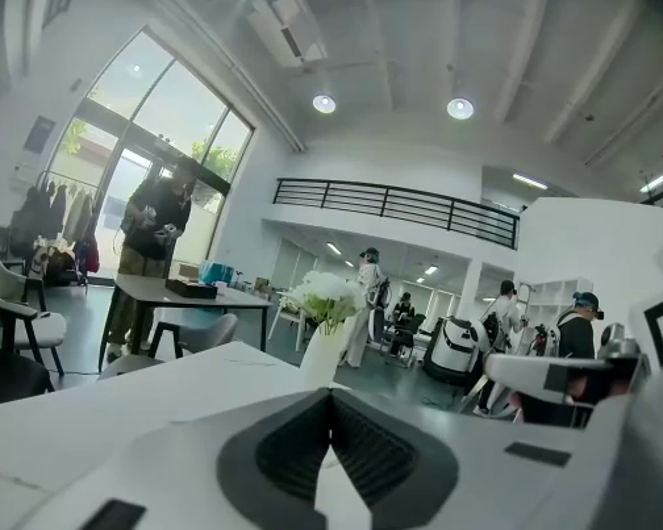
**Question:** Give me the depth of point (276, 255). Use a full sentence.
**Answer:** The estimated depth of point (276, 255) from the camera is 6.086 m.

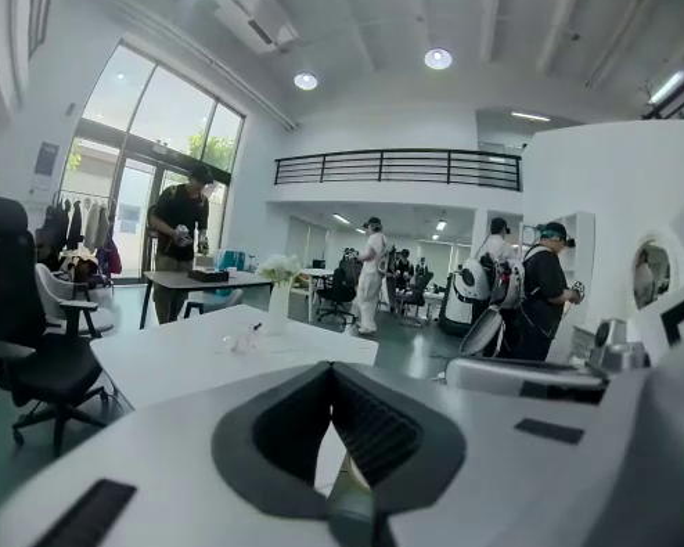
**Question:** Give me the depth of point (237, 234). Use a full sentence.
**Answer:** The estimated depth of point (237, 234) from the camera is 4.674 m.

